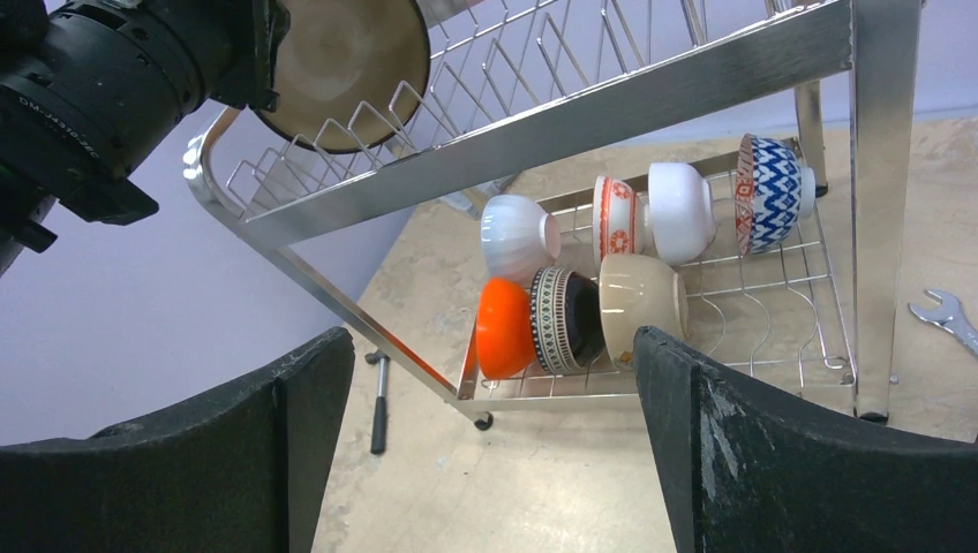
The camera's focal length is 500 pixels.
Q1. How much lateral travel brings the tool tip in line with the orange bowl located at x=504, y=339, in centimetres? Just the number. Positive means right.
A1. 0.8

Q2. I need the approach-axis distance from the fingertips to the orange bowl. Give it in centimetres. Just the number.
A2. 19.1

